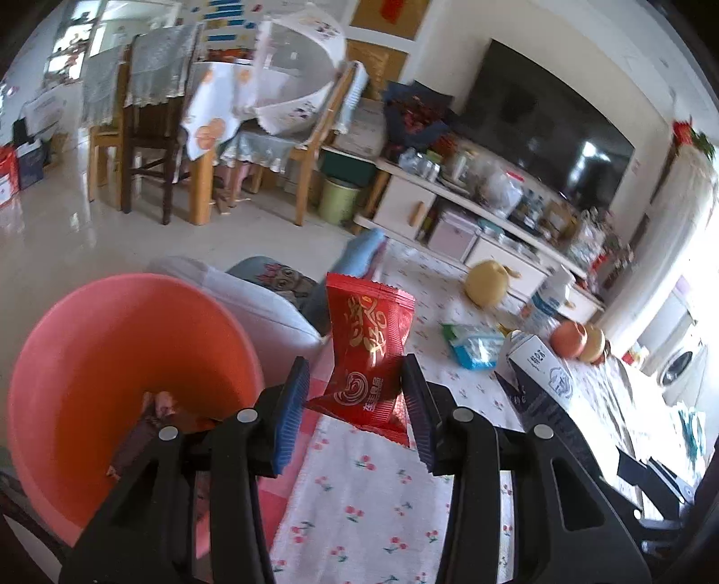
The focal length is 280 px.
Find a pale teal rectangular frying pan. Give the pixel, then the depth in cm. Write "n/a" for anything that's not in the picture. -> n/a
